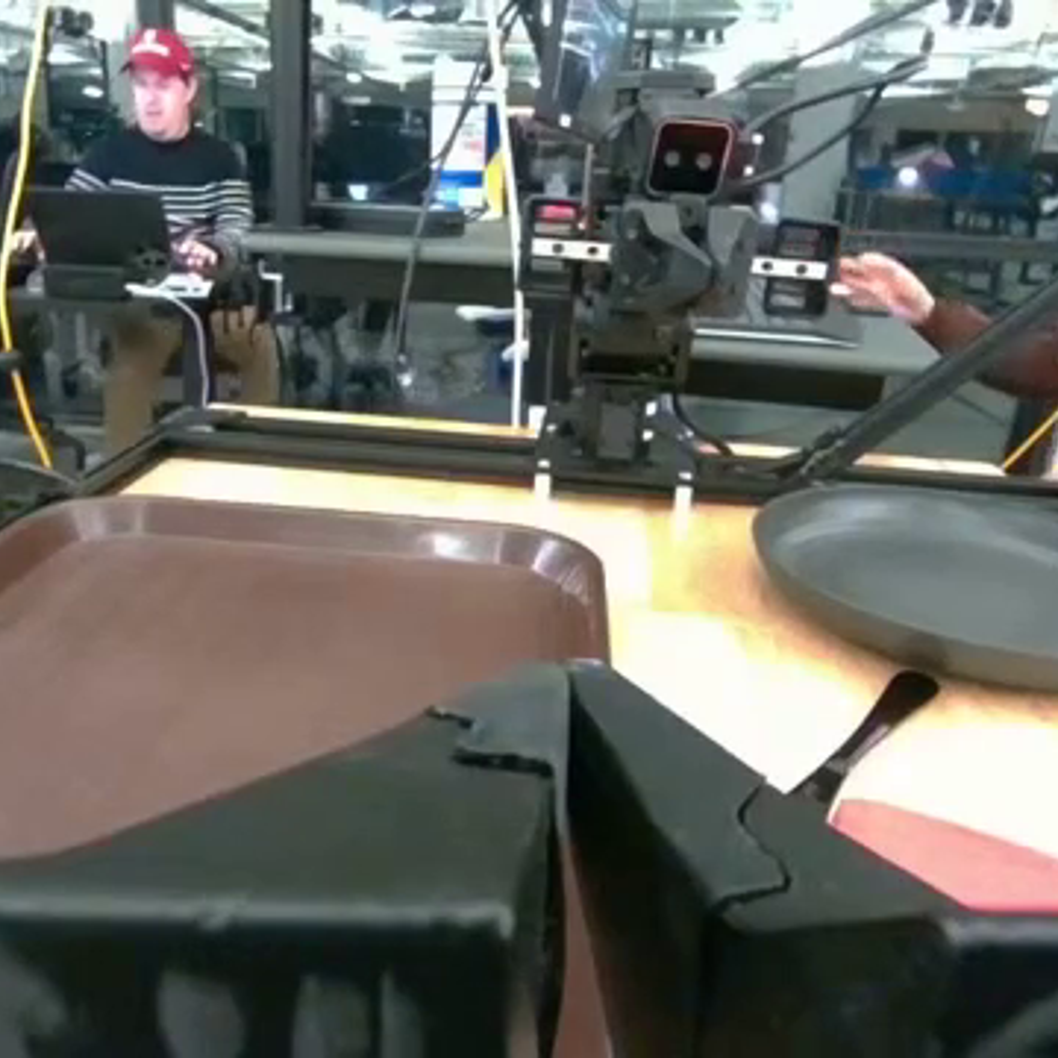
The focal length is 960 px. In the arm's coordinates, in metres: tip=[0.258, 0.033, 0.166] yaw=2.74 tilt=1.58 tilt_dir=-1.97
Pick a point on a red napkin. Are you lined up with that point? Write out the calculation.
Red napkin: pixel (985, 871)
Where the gripper would land, going straight down: below the picture
Offset right in the picture ≈ 0.194 m
Offset up in the picture ≈ 0.183 m
Picture right, in the arm's axes = (cos(yaw), sin(yaw)) = (cos(2.74), sin(2.74)) = (-0.920, 0.391)
Picture up, in the arm's axes = (-sin(yaw), cos(yaw)) = (-0.391, -0.920)
Move = offset right * picture right + offset up * picture up = 0.194 * (-0.920, 0.391) + 0.183 * (-0.391, -0.920) = (-0.250, -0.093) m
New position = tip + move = (0.258, 0.033) + (-0.250, -0.093) = (0.008, -0.060) m
Length of the move = sqrt((-0.250)^2 + (-0.093)^2) = 0.267 m
Lined up (within 0.02 m)? 0.267 >= 0.02, so no
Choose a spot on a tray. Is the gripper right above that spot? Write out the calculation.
Tray: pixel (163, 645)
Where the gripper would land, going straight down: below the picture
Offset right in the picture ≈ -0.149 m
Offset up in the picture ≈ 0.349 m
Picture right, in the arm's axes = (cos(yaw), sin(yaw)) = (cos(2.74), sin(2.74)) = (-0.920, 0.391)
Picture up, in the arm's axes = (-sin(yaw), cos(yaw)) = (-0.391, -0.920)
Move = offset right * picture right + offset up * picture up = -0.149 * (-0.920, 0.391) + 0.349 * (-0.391, -0.920) = (0.001, -0.379) m
New position = tip + move = (0.258, 0.033) + (0.001, -0.379) = (0.259, -0.346) m
Length of the move = sqrt(0.001^2 + (-0.379)^2) = 0.379 m
Lined up (within 0.02 m)? 0.379 >= 0.02, so no
